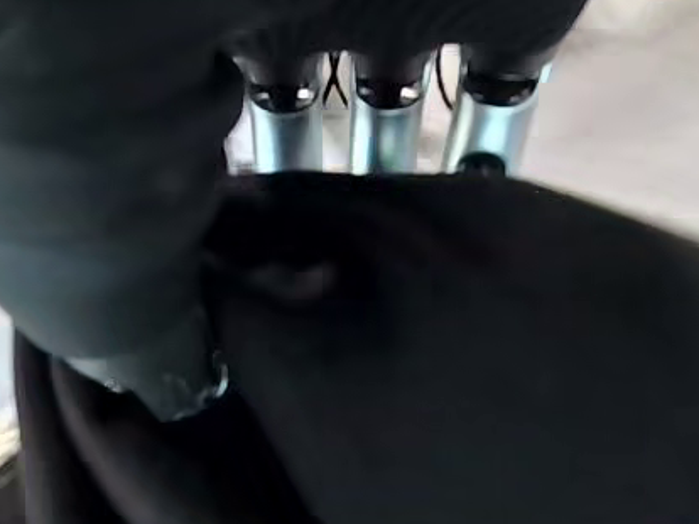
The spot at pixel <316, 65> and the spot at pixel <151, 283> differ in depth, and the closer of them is the spot at pixel <151, 283>.
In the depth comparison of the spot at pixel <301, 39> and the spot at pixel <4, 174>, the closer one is the spot at pixel <4, 174>.
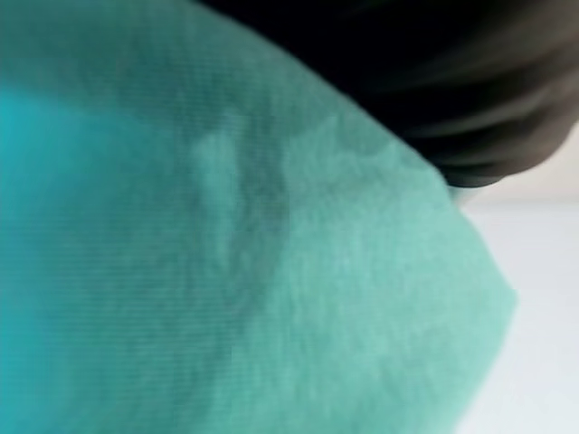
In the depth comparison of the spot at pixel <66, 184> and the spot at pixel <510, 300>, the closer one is the spot at pixel <66, 184>.
